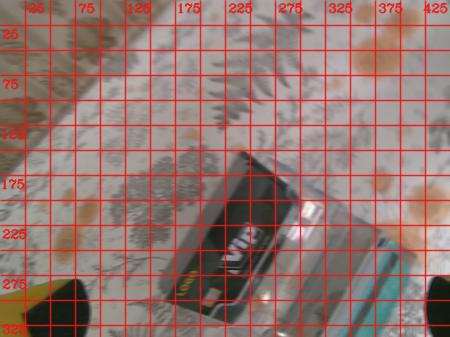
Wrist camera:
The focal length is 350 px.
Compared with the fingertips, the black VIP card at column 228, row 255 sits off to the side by 1.4 centimetres left.
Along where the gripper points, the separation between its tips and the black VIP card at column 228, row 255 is 8.4 centimetres.
